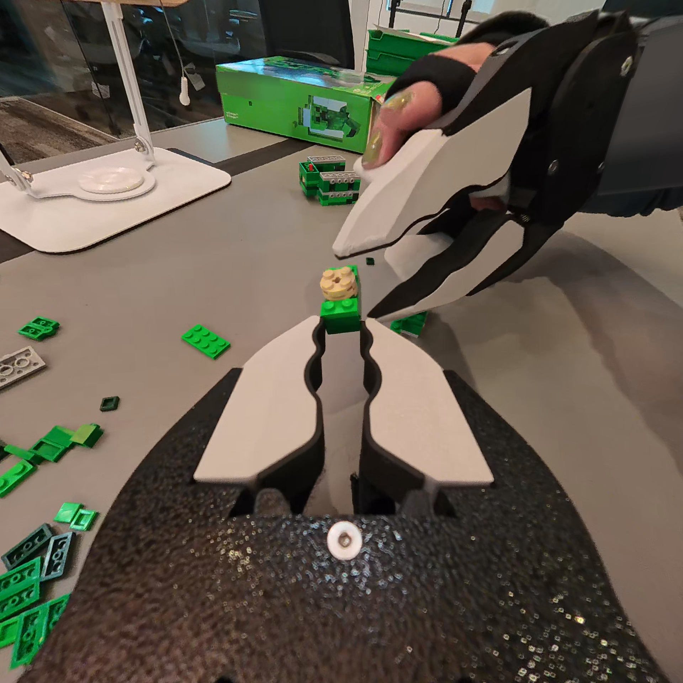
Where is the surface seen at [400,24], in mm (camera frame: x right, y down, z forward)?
(667, -3616, 3264)

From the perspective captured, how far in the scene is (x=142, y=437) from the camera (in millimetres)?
163

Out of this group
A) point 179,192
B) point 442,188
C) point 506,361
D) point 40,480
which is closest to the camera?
point 442,188

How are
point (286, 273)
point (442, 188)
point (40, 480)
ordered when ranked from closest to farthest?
point (442, 188), point (40, 480), point (286, 273)

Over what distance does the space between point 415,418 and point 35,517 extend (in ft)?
0.606

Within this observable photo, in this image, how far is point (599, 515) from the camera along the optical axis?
0.161 meters

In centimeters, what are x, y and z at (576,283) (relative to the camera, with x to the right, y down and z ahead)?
(25.1, -6.2, 30.5)

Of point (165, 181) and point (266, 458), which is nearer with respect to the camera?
point (266, 458)

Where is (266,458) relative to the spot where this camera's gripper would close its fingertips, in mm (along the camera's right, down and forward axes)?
(-18, 36, -77)

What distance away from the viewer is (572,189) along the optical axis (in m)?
0.144

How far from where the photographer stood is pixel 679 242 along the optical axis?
1.288 feet

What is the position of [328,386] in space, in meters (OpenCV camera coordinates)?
(-0.009, 0.031, 0.197)

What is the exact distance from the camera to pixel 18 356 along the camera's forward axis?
0.180 metres

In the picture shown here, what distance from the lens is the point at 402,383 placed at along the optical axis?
0.090 m

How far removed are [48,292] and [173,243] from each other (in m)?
0.103

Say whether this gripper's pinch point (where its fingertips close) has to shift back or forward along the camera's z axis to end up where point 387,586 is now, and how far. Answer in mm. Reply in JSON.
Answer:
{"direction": "back", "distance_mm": 100}

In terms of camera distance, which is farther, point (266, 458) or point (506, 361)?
point (506, 361)

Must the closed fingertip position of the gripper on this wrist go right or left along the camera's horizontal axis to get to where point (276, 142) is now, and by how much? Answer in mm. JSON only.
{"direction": "left", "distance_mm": 109}

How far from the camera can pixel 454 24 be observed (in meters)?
3.091

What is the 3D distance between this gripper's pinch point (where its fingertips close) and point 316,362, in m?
0.048

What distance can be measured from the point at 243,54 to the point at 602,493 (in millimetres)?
3930

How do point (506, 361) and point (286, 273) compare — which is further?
point (286, 273)

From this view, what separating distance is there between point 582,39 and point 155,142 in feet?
1.722

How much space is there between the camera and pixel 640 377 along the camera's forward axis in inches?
9.05

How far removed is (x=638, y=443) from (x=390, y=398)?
0.722 feet

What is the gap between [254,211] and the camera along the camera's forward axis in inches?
13.14

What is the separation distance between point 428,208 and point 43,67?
4.157m
